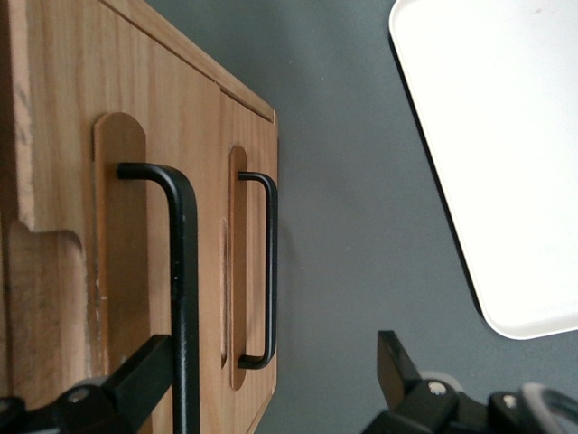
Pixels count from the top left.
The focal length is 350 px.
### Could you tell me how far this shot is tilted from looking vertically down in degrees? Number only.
16

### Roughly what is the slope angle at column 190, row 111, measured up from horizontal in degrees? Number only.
87

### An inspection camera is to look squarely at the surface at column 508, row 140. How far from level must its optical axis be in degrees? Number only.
89

